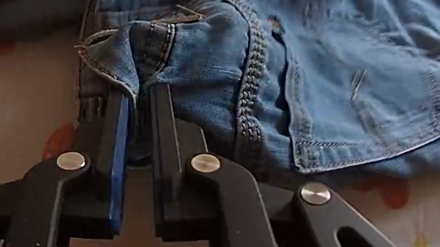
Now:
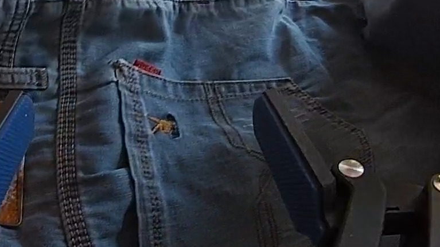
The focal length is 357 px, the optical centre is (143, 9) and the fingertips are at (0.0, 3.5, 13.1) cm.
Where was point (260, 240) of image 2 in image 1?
[365, 127]
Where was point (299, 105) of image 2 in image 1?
[372, 36]
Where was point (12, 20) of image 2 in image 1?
out of view
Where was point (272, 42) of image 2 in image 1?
out of view
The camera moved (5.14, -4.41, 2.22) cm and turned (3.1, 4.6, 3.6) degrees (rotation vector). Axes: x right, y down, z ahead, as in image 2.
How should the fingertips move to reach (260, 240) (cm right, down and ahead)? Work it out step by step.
Same point in image 1: (365, 127)
Lens distortion: too large to triangulate
Estimated depth ≈ 14.3 cm
Right of the camera ≈ 5.8 cm
Down from the camera ≈ 11.6 cm
From the fingertips = (right, down, depth) - fingertips = (5.8, 11.6, 14.3) - (0.0, 3.5, 13.1) = (5.8, 8.1, 1.2) cm
Would closing now pinch that exact spot? no
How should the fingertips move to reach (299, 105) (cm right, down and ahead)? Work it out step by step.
Same point in image 1: (372, 36)
Lens distortion: too large to triangulate
Estimated depth ≈ 22.1 cm
Right of the camera ≈ 10.7 cm
Down from the camera ≈ 6.6 cm
From the fingertips = (right, down, depth) - fingertips = (10.7, 6.6, 22.1) - (0.0, 3.5, 13.1) = (10.7, 3.1, 9.0) cm
Would closing now pinch that exact spot? no
